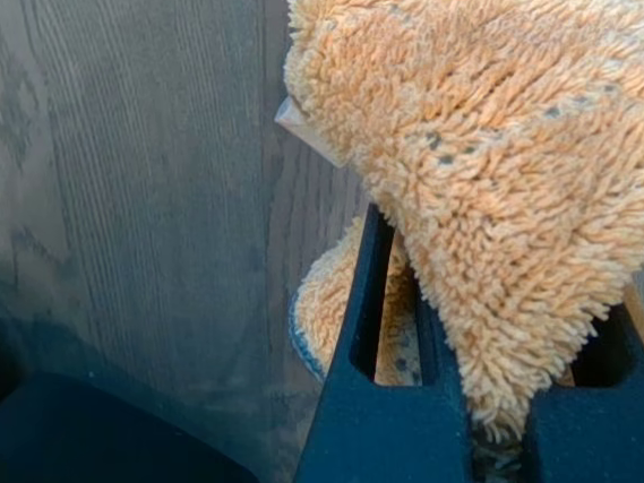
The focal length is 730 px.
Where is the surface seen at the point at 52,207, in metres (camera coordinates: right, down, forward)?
(-0.166, -0.022, 0.479)

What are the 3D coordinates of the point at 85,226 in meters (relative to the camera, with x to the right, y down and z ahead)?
(-0.147, -0.010, 0.483)

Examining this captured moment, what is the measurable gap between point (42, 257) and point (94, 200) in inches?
2.29

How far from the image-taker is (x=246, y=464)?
0.556m

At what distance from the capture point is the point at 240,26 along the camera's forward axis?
15.98 inches

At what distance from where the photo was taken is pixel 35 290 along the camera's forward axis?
51.2 centimetres

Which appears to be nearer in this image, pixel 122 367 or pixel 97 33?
pixel 97 33

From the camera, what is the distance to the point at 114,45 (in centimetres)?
42.3

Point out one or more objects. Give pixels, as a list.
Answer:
- cloth [517, 68]

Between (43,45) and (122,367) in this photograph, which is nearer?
(43,45)

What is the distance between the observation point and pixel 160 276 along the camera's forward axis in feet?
1.613

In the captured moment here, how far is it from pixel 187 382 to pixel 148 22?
0.248m

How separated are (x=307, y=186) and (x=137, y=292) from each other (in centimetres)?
14.0

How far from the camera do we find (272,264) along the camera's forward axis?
47.5 cm

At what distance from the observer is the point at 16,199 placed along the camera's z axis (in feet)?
1.575

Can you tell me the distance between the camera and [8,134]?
46.0cm

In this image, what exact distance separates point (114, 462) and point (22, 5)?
26.9 cm
